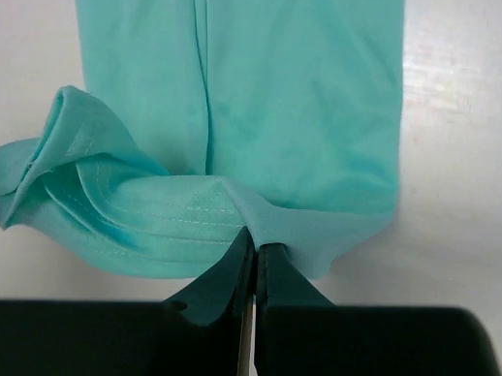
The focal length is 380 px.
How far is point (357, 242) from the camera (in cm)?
22.3
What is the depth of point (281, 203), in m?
0.247
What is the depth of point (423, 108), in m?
0.222
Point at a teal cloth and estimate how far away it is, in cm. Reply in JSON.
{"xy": [247, 73], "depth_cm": 24.8}
